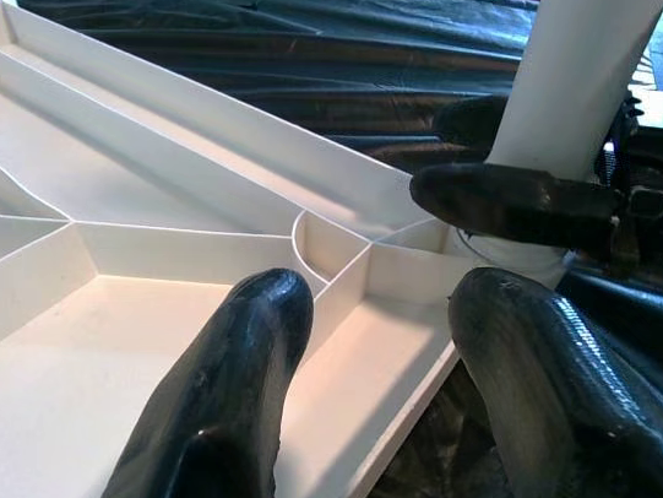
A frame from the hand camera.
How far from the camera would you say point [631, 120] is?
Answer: Maybe 16 cm.
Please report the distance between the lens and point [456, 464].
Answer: Around 15 cm.
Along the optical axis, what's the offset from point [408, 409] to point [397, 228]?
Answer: About 8 cm further away.
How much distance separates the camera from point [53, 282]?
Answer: 18 cm or so.
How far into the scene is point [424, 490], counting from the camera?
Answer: Around 15 cm.
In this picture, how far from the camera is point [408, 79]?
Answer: 35 cm, roughly.
